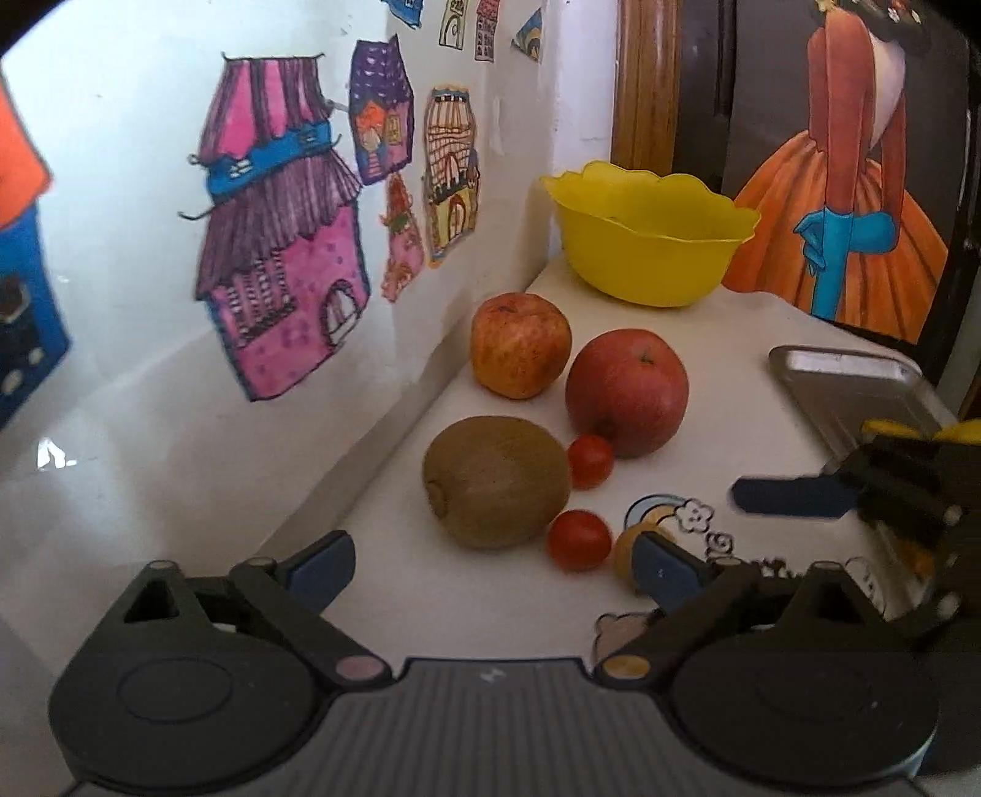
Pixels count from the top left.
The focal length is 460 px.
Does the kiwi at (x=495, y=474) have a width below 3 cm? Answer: no
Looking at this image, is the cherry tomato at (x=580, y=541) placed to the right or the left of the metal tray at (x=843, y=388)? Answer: left
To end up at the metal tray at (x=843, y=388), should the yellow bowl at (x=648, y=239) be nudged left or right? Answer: right
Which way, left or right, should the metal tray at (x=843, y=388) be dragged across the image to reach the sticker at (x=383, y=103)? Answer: left
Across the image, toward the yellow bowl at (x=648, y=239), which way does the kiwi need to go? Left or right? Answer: right
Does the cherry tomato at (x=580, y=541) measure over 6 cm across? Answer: no
